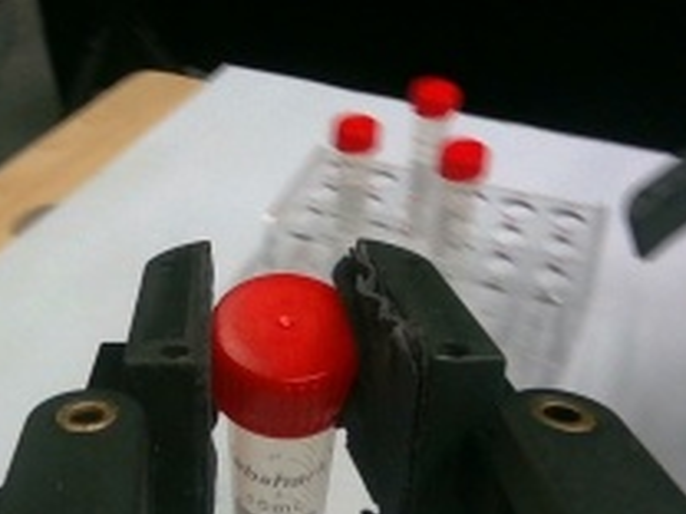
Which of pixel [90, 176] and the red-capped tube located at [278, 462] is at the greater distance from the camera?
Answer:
pixel [90, 176]
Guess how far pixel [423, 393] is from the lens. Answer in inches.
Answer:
around 2.9 inches
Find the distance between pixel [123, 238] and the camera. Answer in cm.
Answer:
around 46.0 centimetres
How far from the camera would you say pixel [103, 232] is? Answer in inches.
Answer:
around 18.3 inches
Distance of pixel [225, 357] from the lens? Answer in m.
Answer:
around 0.082 metres
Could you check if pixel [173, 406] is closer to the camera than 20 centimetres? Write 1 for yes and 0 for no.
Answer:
1
